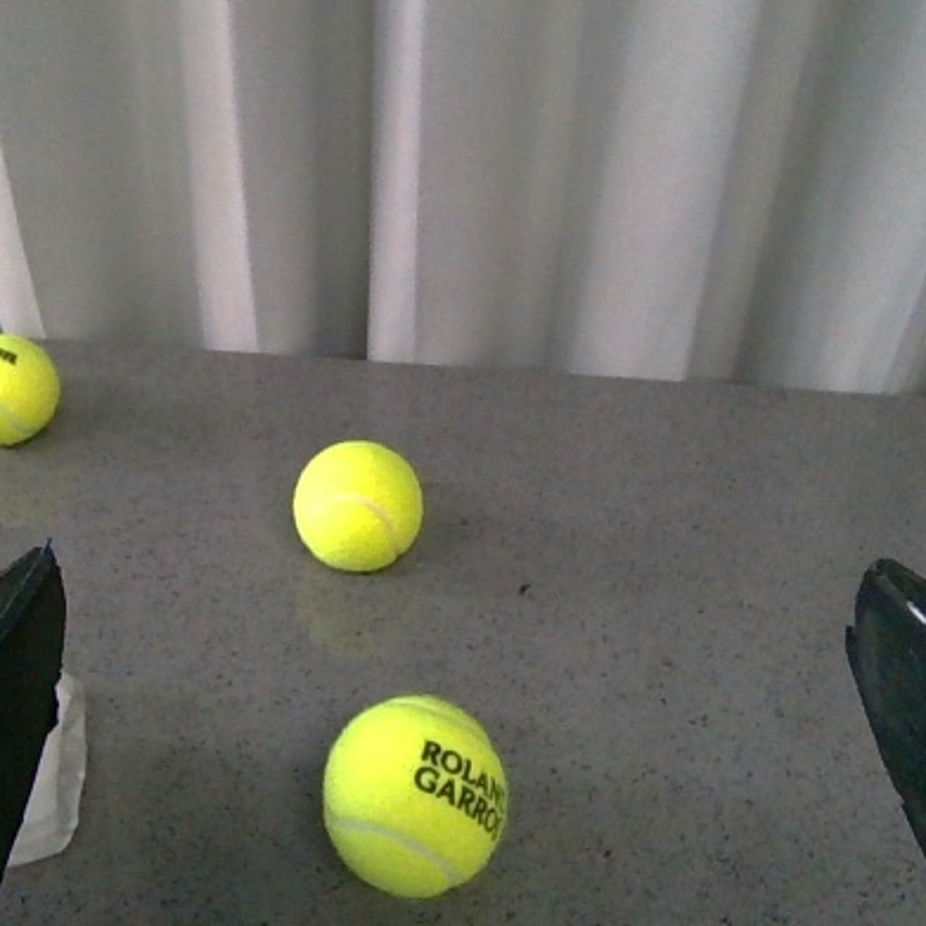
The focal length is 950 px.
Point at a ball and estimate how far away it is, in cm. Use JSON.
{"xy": [415, 782], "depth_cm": 32.1}
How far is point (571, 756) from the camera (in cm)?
40.4
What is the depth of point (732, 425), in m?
0.638
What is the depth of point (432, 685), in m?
0.437
